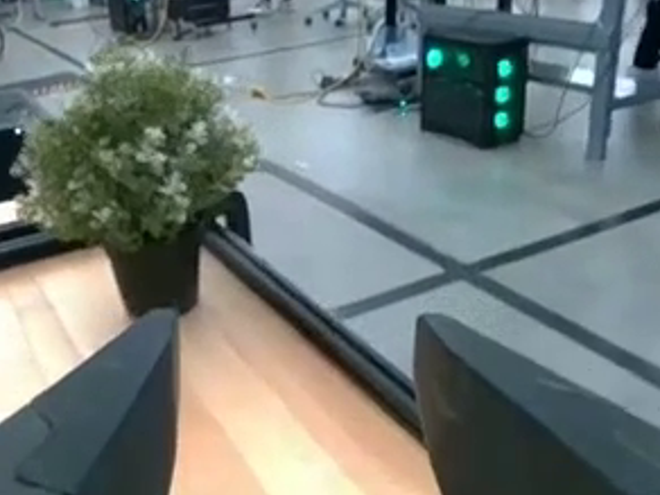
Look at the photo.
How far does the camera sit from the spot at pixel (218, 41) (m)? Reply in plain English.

The depth is 5.50 m.

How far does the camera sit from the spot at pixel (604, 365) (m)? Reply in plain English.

The depth is 1.99 m.

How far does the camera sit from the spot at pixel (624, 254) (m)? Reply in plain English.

The depth is 2.53 m.

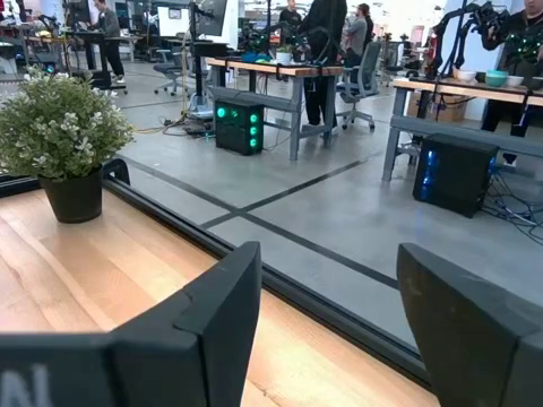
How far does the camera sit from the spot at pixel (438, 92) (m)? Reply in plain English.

The depth is 2.64 m.

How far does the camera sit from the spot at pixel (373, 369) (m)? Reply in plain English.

The depth is 0.34 m.

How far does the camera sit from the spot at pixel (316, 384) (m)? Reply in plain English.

The depth is 0.32 m.

